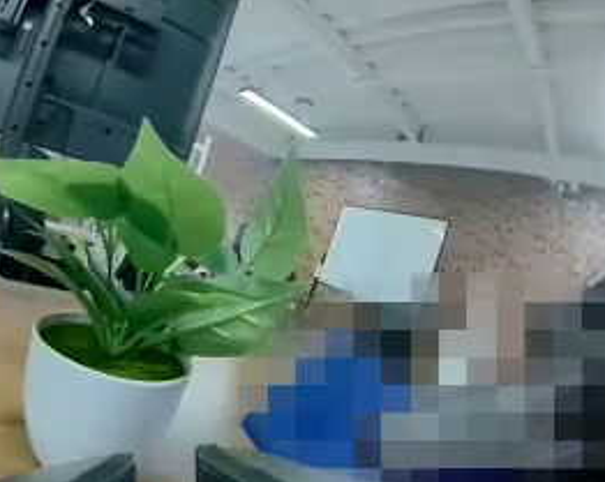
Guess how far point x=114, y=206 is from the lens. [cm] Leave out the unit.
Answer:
14.1
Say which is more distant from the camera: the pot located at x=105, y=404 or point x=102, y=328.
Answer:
point x=102, y=328
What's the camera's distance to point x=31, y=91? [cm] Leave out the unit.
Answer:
51.0
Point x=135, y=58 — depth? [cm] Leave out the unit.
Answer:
76.8
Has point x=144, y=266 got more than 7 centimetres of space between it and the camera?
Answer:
yes
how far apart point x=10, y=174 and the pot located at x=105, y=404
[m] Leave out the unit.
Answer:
0.115
